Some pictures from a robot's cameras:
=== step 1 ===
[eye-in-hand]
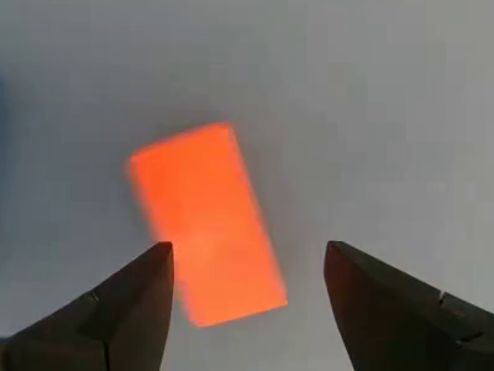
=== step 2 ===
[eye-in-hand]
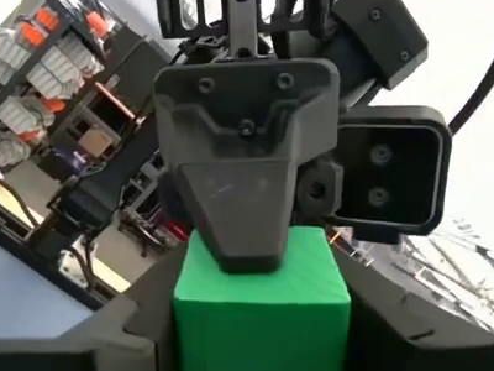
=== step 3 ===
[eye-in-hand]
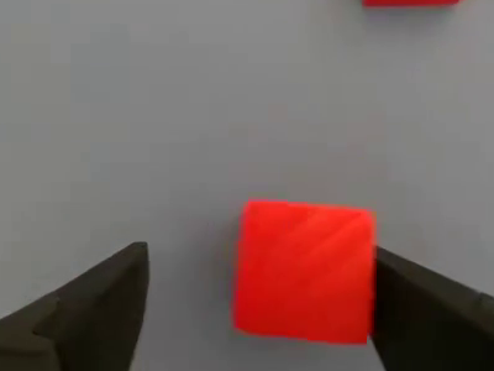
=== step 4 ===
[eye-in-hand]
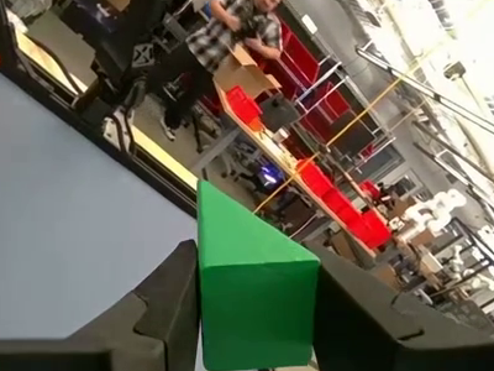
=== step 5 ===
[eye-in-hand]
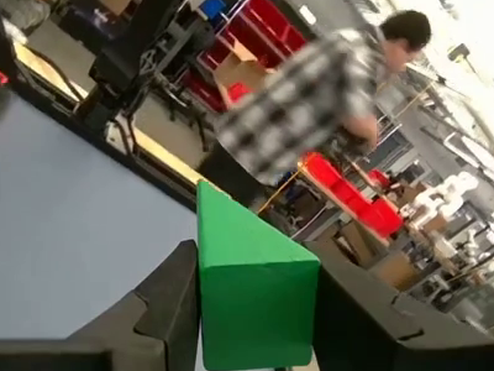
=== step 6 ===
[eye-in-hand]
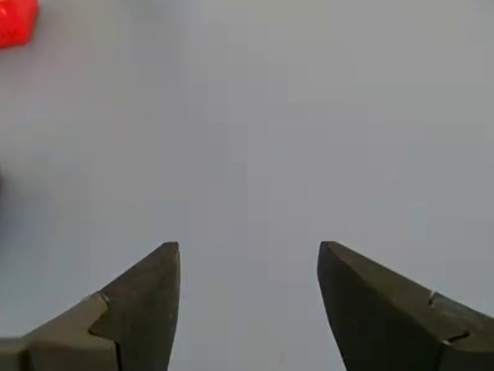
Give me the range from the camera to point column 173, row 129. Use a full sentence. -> From where the picture was taken, point column 173, row 129 is about 33.1 centimeters away.
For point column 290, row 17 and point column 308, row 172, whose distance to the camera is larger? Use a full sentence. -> Of the two, point column 290, row 17 and point column 308, row 172, the farther is point column 290, row 17.
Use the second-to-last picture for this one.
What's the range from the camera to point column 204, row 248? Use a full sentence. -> In camera coordinates, point column 204, row 248 has a depth of 9.5 centimeters.
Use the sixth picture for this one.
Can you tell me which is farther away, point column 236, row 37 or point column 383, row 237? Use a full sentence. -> Out of point column 236, row 37 and point column 383, row 237, the one further from the camera is point column 236, row 37.
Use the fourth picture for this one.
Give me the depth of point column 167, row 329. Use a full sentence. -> The distance from the camera to point column 167, row 329 is 5.9 centimeters.
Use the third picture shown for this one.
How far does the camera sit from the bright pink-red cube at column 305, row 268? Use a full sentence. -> The bright pink-red cube at column 305, row 268 sits 8.4 centimeters from the camera.
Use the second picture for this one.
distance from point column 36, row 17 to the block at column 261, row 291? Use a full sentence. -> The distance of point column 36, row 17 from the block at column 261, row 291 is about 267.8 centimeters.
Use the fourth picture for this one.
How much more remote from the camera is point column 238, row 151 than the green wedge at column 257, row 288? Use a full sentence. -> Measured from the camera, point column 238, row 151 sits behind the green wedge at column 257, row 288 by 388.9 centimeters.
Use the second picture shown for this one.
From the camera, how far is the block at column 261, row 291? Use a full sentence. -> In camera coordinates, the block at column 261, row 291 has a depth of 7.1 centimeters.
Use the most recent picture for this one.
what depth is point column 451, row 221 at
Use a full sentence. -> Relative to the camera, point column 451, row 221 sits at a depth of 26.9 centimeters.
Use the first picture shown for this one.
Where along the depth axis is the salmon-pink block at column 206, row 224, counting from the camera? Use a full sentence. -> As far as I can tell, the salmon-pink block at column 206, row 224 is 11.1 centimeters from the camera.
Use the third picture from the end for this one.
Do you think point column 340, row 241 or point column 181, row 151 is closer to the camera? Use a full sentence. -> Of point column 340, row 241 and point column 181, row 151, the camera is closer to point column 181, row 151.
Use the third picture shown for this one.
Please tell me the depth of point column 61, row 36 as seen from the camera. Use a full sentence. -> Seen from the camera, point column 61, row 36 lies at a depth of 12.2 centimeters.
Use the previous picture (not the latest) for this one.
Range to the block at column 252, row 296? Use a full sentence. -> The distance between the lens and the block at column 252, row 296 is 9.0 centimeters.
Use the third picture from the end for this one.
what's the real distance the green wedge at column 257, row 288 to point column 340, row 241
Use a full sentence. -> The distance from the green wedge at column 257, row 288 to point column 340, row 241 is 397.5 centimeters.
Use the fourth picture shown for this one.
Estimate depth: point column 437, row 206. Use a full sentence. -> As far as I can tell, point column 437, row 206 is 344.9 centimeters from the camera.
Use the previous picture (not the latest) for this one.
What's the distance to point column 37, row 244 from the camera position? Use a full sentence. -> The camera sees point column 37, row 244 at a depth of 38.7 centimeters.
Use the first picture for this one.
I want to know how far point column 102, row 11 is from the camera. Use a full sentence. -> The z-distance from the camera to point column 102, row 11 is 10.8 centimeters.
